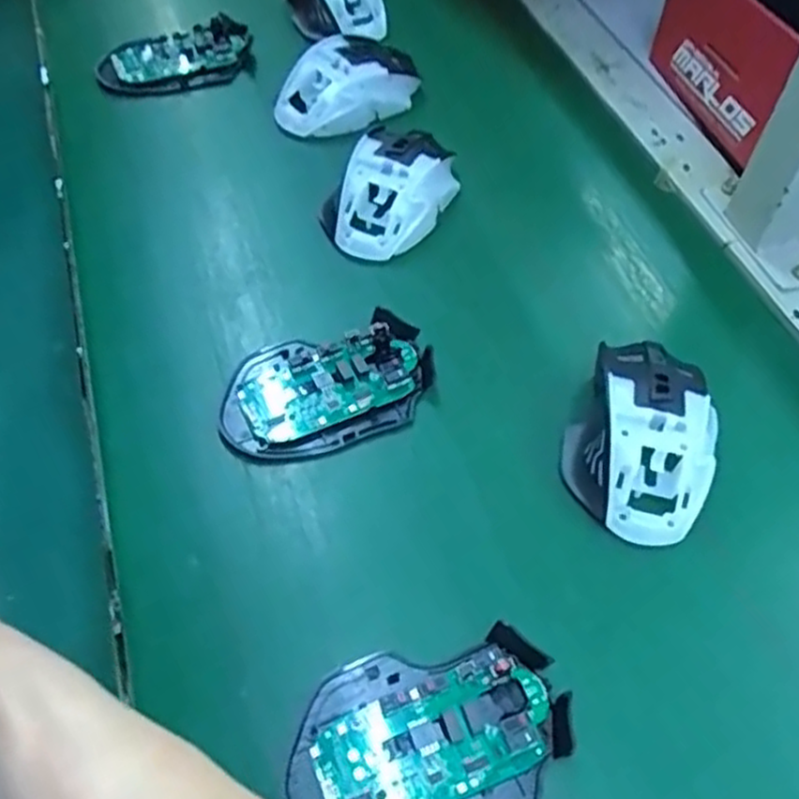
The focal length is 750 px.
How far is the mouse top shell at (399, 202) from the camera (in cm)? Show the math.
Edges: (425, 131), (356, 259)
Physical size ~ 9.3 cm
Size in pixels = sqrt((425 - 356)**2 + (259 - 131)**2) = 145 px
Distance from the camera = focal length * physical size / size in pixels = 750 * 9.3 / 145 = 48.1 cm
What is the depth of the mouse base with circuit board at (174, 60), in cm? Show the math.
Edges: (100, 86), (252, 37)
Physical size ~ 12.1 cm
Size in pixels = sqrt((252 - 100)**2 + (86 - 37)**2) = 160 px
Distance from the camera = focal length * physical size / size in pixels = 750 * 12.1 / 160 = 56.7 cm
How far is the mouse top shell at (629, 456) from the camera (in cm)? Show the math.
Edges: (644, 340), (644, 547)
Physical size ~ 10.5 cm
Size in pixels = 547 - 340 = 207 px
Distance from the camera = focal length * physical size / size in pixels = 750 * 10.5 / 207 = 38.0 cm
